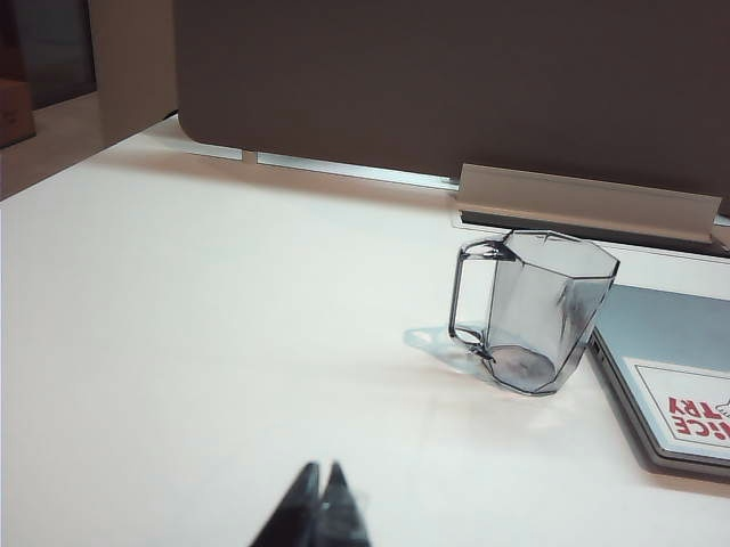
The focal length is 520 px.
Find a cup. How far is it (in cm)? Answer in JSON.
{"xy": [553, 278], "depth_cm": 33.1}
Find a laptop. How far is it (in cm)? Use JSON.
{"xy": [659, 344], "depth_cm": 42.3}
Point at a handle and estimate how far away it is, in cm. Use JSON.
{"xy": [497, 247], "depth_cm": 36.1}
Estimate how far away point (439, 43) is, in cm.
68.3
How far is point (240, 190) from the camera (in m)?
0.682
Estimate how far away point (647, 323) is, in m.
0.454
